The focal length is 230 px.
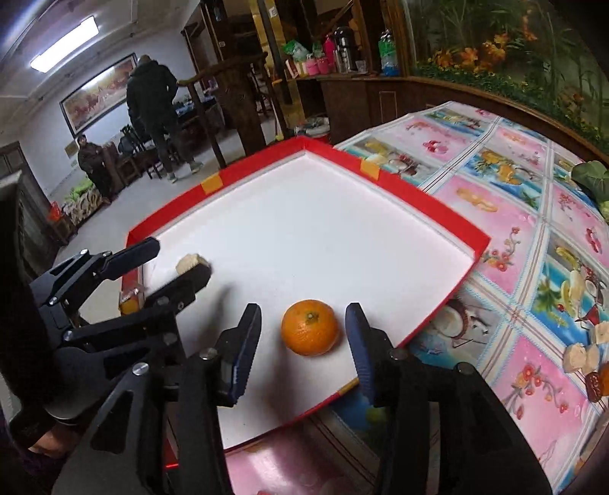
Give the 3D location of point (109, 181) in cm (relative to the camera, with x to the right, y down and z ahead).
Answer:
(-314.9, -113.8, 275.1)

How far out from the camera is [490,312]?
123mm

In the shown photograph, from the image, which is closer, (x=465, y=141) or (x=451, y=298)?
(x=451, y=298)

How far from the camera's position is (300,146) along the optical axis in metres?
0.292

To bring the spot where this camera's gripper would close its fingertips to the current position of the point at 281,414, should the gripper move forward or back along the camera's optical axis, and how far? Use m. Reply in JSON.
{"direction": "back", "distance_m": 0.021}

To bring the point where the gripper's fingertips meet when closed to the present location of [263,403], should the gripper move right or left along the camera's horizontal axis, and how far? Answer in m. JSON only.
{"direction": "left", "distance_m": 0.023}

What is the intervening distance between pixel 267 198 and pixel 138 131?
309.4 centimetres

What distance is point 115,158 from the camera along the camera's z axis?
9.076ft

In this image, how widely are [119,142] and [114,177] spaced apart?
0.843 m

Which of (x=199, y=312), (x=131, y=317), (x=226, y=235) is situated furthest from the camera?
(x=226, y=235)

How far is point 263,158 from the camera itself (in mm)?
277

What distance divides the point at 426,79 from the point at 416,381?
1.430 metres

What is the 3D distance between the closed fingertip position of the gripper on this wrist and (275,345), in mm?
29

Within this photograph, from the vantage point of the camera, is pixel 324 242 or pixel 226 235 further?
pixel 226 235

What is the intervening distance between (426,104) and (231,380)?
57.07 inches

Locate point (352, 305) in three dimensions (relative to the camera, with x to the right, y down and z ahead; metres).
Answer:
(0.025, 0.027, 0.113)

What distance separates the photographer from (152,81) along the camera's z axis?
5.013 ft

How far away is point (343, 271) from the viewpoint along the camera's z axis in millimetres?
166

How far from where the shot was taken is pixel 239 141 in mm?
2783

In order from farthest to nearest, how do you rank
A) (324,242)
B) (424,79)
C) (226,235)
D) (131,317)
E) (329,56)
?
(329,56) → (424,79) → (226,235) → (324,242) → (131,317)

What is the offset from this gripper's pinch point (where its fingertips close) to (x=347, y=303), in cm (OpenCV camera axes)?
(2.9, -0.2, 2.0)

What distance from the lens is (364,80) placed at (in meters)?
1.060

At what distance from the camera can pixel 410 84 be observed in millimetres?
972

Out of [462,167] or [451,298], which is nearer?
[451,298]

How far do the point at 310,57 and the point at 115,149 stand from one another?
3.573 meters

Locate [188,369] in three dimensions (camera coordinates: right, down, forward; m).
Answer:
(-0.037, 0.039, 0.063)

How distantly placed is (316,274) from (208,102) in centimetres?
373.6
